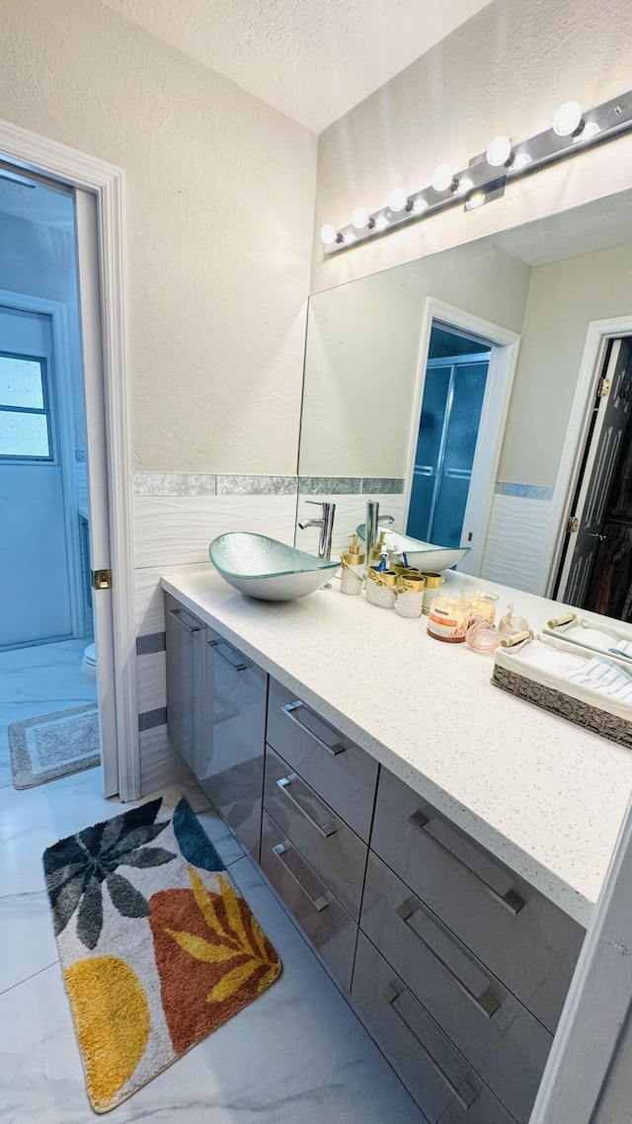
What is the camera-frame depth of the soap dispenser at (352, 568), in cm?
154.2
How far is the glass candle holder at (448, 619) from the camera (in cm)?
120.7
